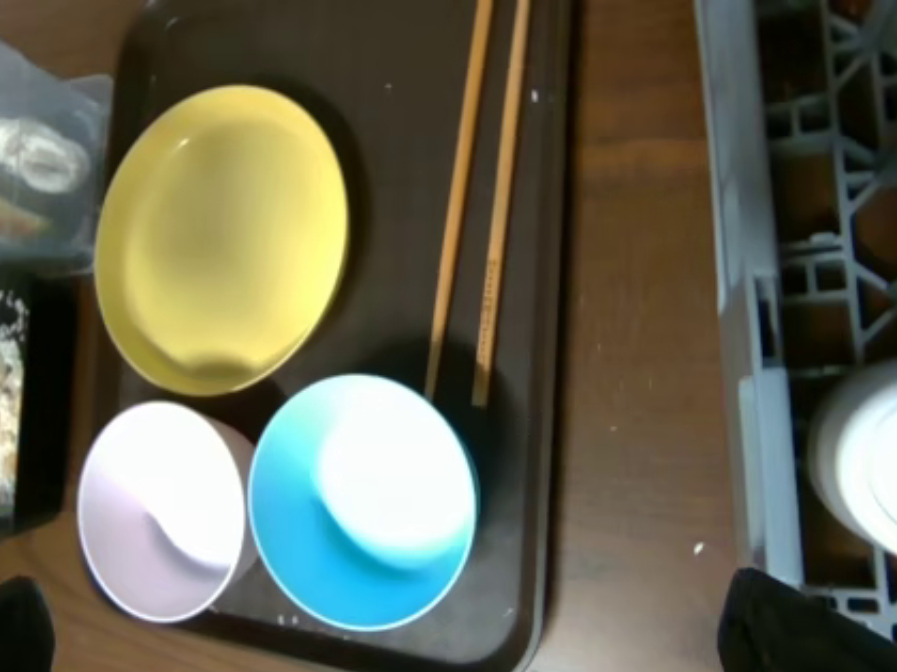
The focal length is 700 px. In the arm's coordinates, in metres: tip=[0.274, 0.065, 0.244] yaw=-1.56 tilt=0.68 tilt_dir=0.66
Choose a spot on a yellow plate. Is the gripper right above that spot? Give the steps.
Yellow plate: pixel (223, 225)
Where the gripper would land: (610, 503)
Gap right in the image ~ -0.222 m
Gap up in the image ~ 0.160 m
Image right, in the arm's axes = (cos(yaw), sin(yaw)) = (cos(-1.56), sin(-1.56)) = (0.011, -1.000)
Image up, in the arm's axes = (-sin(yaw), cos(yaw)) = (1.000, 0.011)
Move = gap right * image right + gap up * image up = -0.222 * (0.011, -1.000) + 0.160 * (1.000, 0.011) = (0.158, 0.224) m
New position = tip + move = (0.274, 0.065) + (0.158, 0.224) = (0.432, 0.289) m
Distance to move = sqrt(0.158**2 + 0.224**2) = 0.274 m
Lined up (within 0.02 m)? 0.274 >= 0.02, so no
